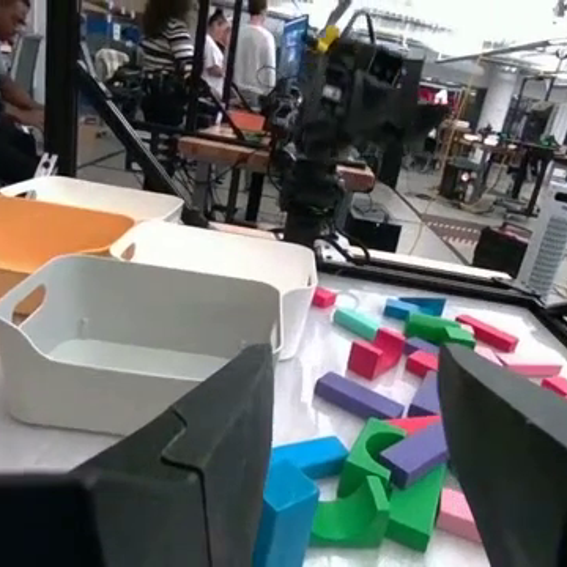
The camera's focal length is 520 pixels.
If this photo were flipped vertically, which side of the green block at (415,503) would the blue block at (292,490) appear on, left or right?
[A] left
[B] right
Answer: [A] left
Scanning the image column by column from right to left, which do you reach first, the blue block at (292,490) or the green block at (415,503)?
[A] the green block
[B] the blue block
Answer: [A] the green block
